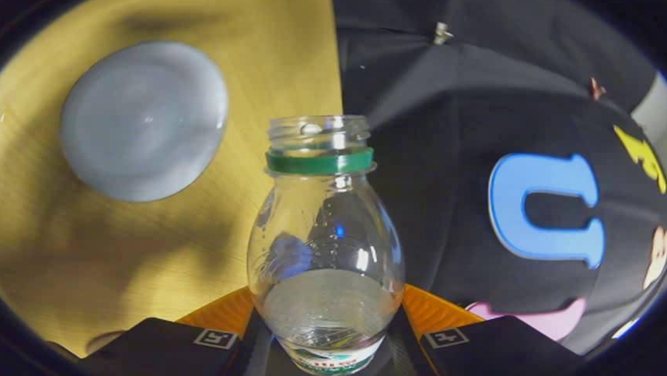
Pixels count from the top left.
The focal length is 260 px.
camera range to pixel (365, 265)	8.9 cm
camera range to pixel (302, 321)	8.8 cm
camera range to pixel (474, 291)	44.8 cm
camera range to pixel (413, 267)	56.2 cm
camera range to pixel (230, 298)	11.0 cm
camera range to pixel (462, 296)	45.1 cm
